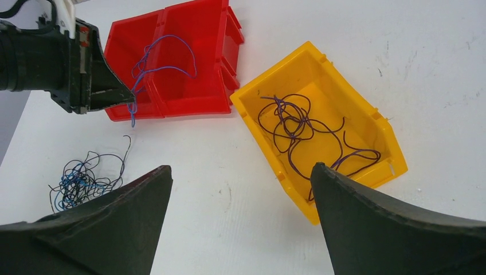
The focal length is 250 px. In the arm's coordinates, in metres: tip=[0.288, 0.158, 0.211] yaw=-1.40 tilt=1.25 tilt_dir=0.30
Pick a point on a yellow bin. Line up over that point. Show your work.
Yellow bin: pixel (367, 109)
Where the gripper would land: (286, 194)
Error right in the picture ≈ 0.088 m
Error up in the picture ≈ 0.080 m
Picture right, in the arm's axes = (cos(yaw), sin(yaw)) = (cos(-1.40), sin(-1.40)) = (0.170, -0.985)
Picture up, in the arm's axes = (-sin(yaw), cos(yaw)) = (0.985, 0.170)
Move = error right · picture right + error up · picture up = 0.088 · (0.170, -0.985) + 0.080 · (0.985, 0.170) = (0.094, -0.073) m
Target = tip + move = (0.288, 0.158) + (0.094, -0.073) = (0.382, 0.085) m
Distance to move = √(0.094² + (-0.073)²) = 0.119 m
Lined up to begin with (within 0.02 m)? 0.119 ≥ 0.02, so no
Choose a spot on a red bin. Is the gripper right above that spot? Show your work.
Red bin: pixel (197, 34)
Where the gripper would land: (286, 194)
Error right in the picture ≈ -0.159 m
Error up in the picture ≈ 0.306 m
Picture right, in the arm's axes = (cos(yaw), sin(yaw)) = (cos(-1.40), sin(-1.40)) = (0.170, -0.985)
Picture up, in the arm's axes = (-sin(yaw), cos(yaw)) = (0.985, 0.170)
Move = error right · picture right + error up · picture up = -0.159 · (0.170, -0.985) + 0.306 · (0.985, 0.170) = (0.274, 0.209) m
Target = tip + move = (0.288, 0.158) + (0.274, 0.209) = (0.562, 0.367) m
Distance to move = √(0.274² + 0.209²) = 0.345 m
Lined up (within 0.02 m)? 0.345 ≥ 0.02, so no
